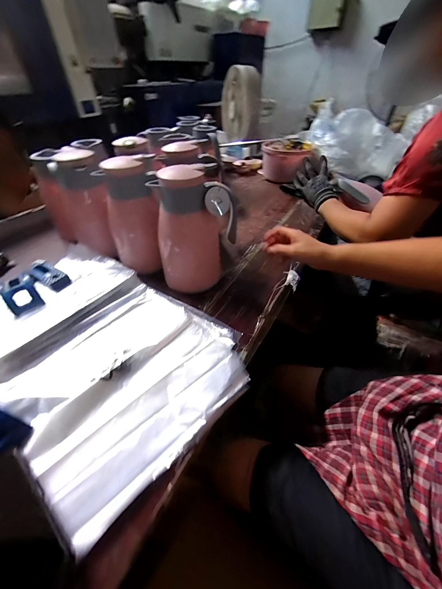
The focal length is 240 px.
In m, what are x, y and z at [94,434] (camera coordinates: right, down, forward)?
(-0.179, 0.198, 0.338)

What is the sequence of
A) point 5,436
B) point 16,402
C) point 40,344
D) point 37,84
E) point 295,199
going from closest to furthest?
point 5,436 → point 16,402 → point 40,344 → point 295,199 → point 37,84

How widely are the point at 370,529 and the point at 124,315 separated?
0.521 metres

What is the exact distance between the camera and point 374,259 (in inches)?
16.41

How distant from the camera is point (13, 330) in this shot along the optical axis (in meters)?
0.466

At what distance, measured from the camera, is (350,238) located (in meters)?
0.636

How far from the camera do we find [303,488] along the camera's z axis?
37.8 cm

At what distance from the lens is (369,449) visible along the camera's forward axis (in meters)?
0.383

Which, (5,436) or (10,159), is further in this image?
(10,159)

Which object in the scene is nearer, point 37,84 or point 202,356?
point 202,356

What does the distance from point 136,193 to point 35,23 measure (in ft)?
6.187

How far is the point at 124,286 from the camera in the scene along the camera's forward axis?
0.554 m

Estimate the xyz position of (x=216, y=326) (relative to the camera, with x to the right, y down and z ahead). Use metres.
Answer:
(-0.009, 0.065, 0.483)

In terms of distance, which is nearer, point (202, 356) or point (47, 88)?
point (202, 356)

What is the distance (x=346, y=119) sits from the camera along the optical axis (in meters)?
1.075

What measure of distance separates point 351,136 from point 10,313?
1355mm

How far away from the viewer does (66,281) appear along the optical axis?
1.915 ft

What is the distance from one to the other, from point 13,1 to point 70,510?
233.1 centimetres

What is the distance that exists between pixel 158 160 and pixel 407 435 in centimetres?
73.0

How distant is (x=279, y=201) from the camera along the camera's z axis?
95.4 cm

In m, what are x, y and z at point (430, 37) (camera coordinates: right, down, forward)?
(0.592, -0.729, 0.674)

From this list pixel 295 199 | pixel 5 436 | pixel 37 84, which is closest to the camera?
pixel 5 436

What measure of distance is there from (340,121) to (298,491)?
4.511 feet
